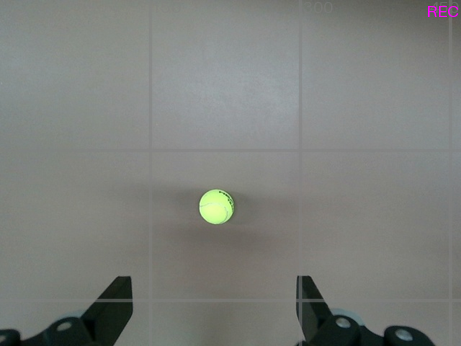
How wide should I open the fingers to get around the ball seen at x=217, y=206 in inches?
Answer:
2.5in
